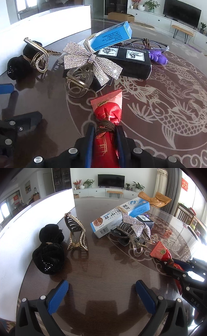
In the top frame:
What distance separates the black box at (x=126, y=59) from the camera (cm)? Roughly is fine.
22
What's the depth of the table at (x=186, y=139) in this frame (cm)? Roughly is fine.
14
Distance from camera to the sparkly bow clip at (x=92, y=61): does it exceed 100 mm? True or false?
True
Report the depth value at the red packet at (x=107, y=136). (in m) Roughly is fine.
0.11
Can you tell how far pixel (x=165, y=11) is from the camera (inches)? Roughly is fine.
98
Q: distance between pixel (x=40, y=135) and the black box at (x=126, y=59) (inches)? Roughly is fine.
8
